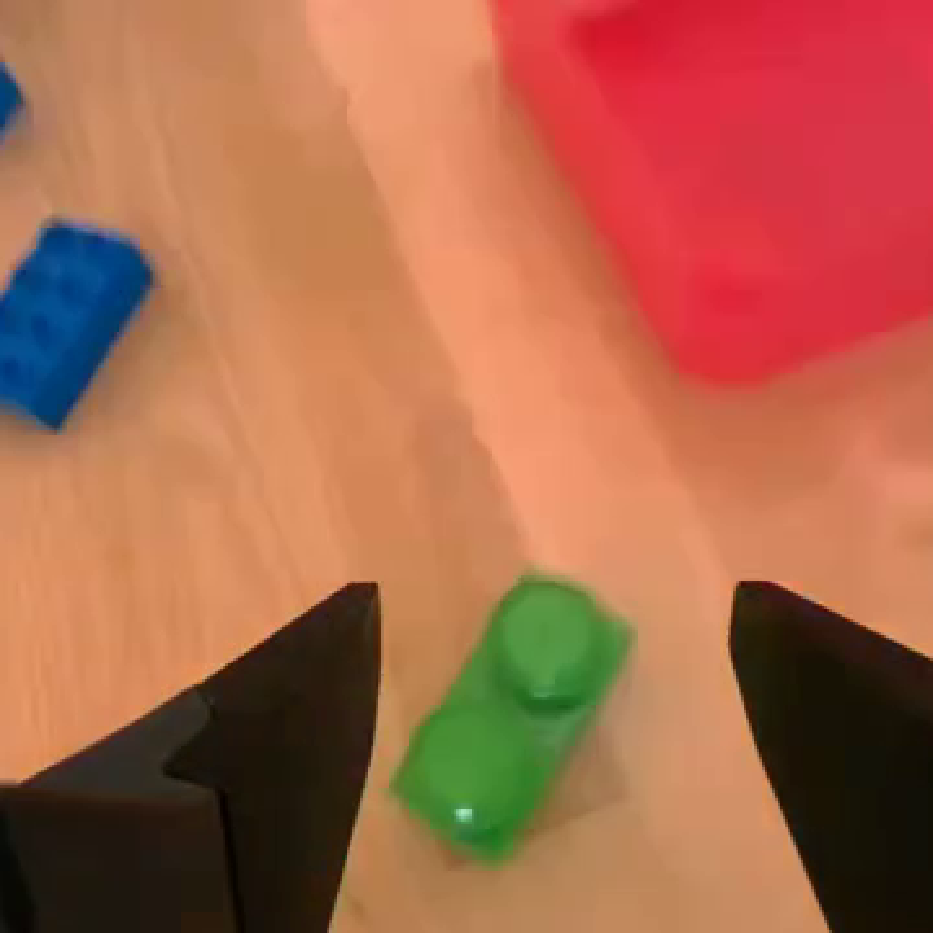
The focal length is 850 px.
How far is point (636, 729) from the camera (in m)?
0.20
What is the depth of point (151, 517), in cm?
23.8
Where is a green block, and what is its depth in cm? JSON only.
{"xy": [511, 719], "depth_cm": 17.4}
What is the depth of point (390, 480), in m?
0.24
